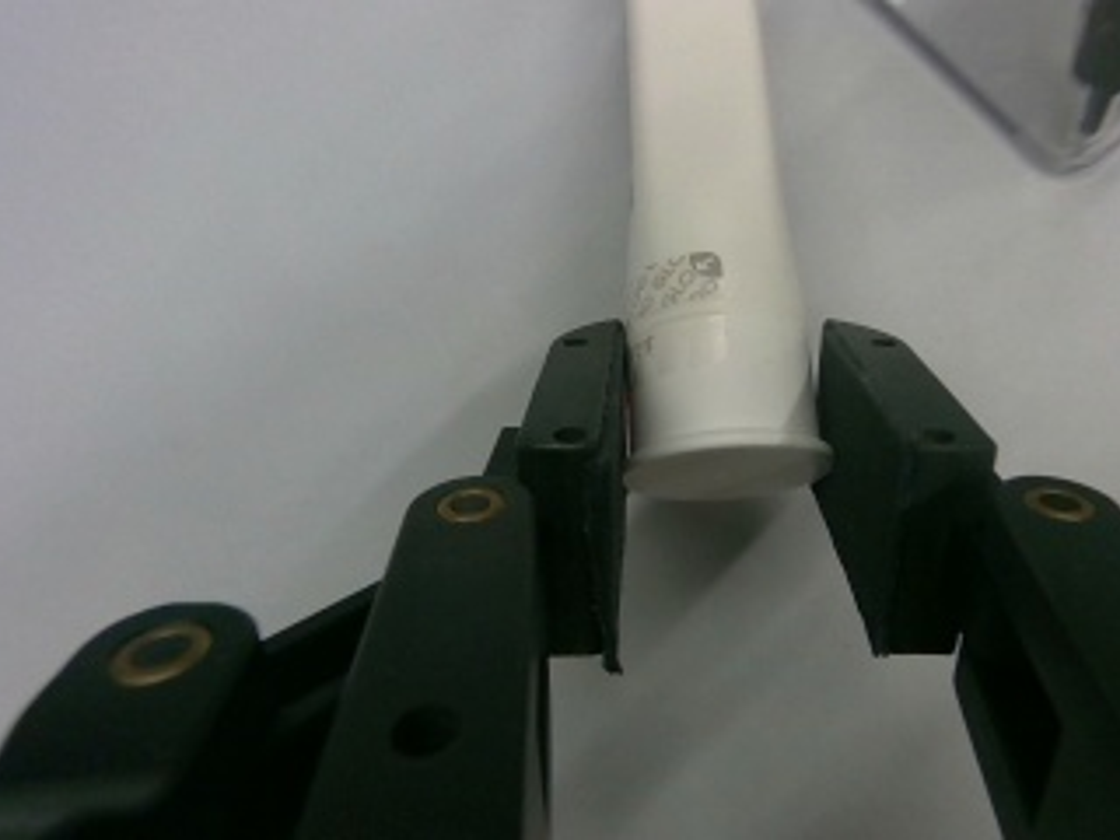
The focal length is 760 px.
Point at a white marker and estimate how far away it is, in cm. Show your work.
Position in the image: (712, 285)
Endpoints: (630, 251), (791, 247)
Apparent size = sqrt((791 - 630)^2 + (251 - 247)^2) = 161 px
Physical size ≈ 2.1 cm
Depth = focal length * physical size / apparent size = 760 * 2.1 / 161 = 9.9 cm
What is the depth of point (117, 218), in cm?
13.0
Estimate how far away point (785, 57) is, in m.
0.13
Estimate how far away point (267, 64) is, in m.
0.13
